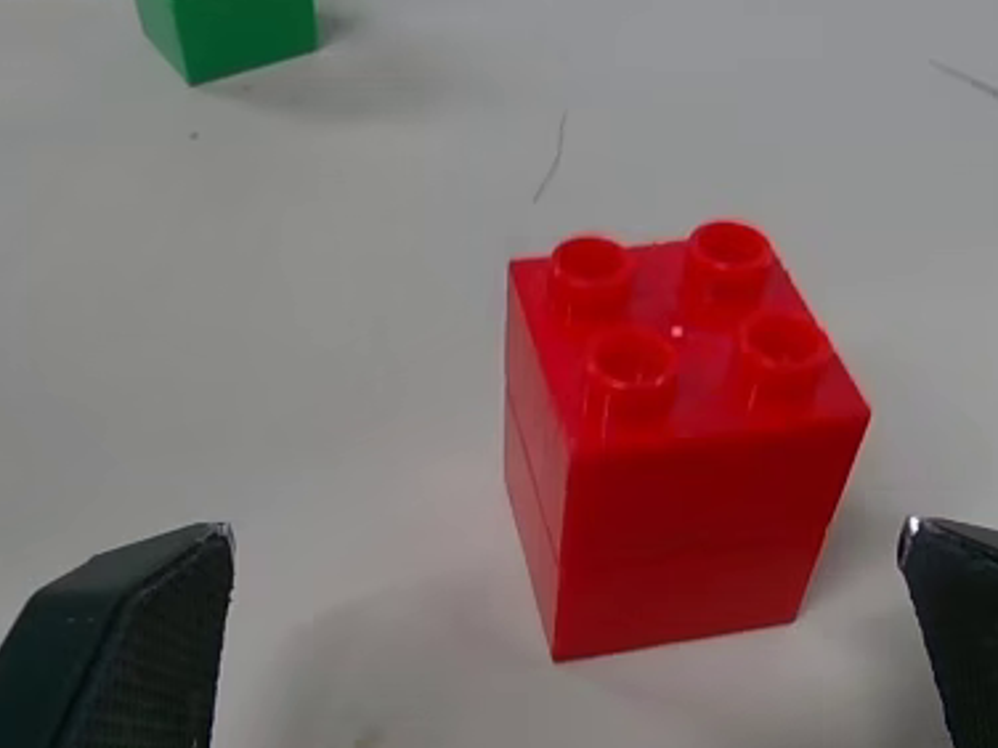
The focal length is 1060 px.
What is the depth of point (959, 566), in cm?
9.1
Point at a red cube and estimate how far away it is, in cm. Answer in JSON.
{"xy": [686, 415], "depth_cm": 9.8}
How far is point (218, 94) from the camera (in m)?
0.211
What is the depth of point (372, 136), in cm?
20.0
